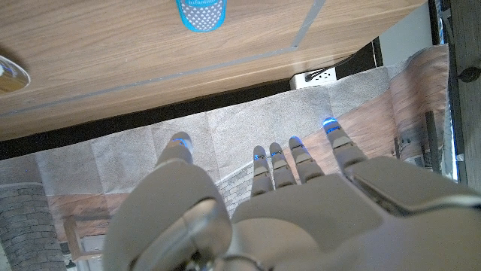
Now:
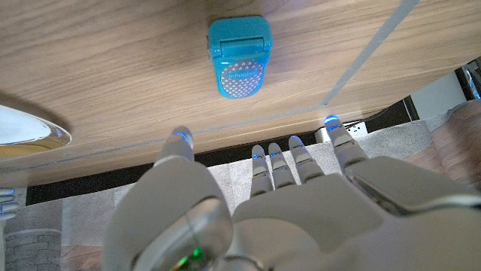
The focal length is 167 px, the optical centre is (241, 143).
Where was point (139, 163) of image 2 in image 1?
[114, 114]
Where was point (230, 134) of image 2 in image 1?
[205, 80]
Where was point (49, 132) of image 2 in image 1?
[2, 69]
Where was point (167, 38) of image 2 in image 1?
out of view
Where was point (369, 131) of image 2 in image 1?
[338, 77]
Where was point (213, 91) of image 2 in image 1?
[179, 25]
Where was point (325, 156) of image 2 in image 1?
[296, 103]
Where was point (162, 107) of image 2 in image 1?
[127, 43]
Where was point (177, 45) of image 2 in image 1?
out of view
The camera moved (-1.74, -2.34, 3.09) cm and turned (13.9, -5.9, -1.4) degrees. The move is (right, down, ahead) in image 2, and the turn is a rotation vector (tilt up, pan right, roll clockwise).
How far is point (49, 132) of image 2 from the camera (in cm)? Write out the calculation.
In image 1: (2, 69)
Lens distortion: small, but non-square pixels can throw off triangulation
Estimated depth ≈ 26.0 cm
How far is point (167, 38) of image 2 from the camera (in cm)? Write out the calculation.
In image 1: out of view, so can't triangulate
Estimated depth ≈ 14.3 cm
